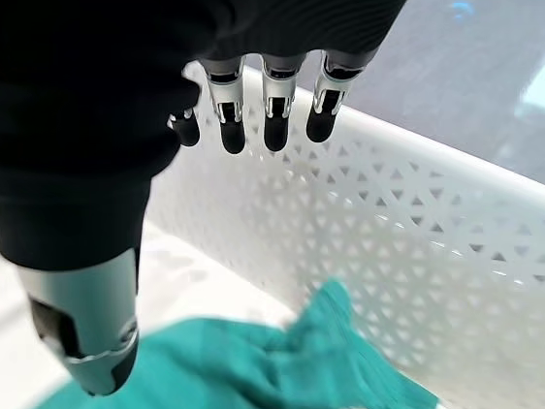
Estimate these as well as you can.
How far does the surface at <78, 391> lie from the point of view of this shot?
Its depth is about 0.173 metres.
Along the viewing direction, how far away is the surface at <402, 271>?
Maybe 0.182 metres.
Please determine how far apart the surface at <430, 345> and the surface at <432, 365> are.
0.016 metres or so.
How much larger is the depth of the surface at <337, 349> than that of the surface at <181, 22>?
That's about 0.142 metres.
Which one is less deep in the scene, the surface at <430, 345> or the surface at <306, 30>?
I'd say the surface at <306, 30>.
